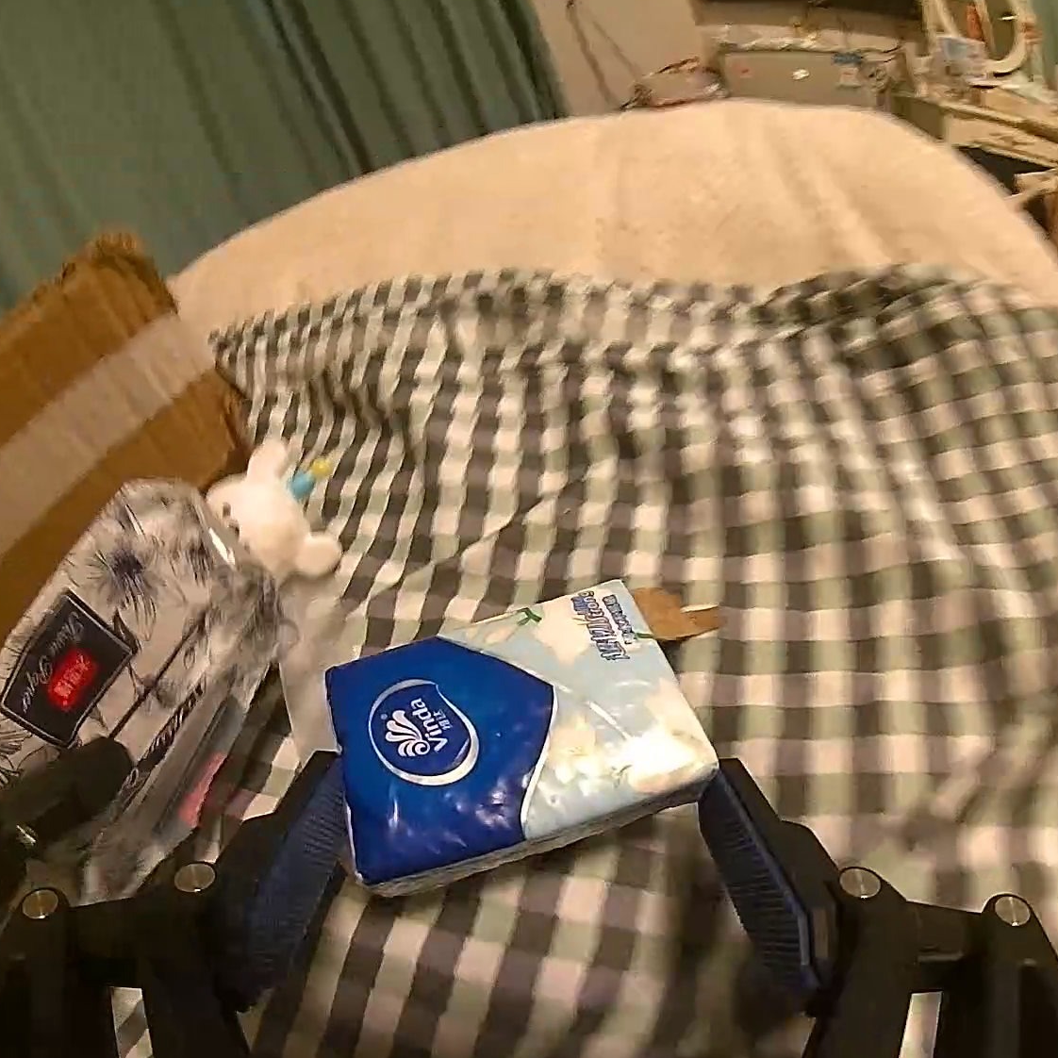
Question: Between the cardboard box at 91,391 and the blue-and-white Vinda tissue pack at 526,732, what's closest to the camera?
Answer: The blue-and-white Vinda tissue pack is the nearer one.

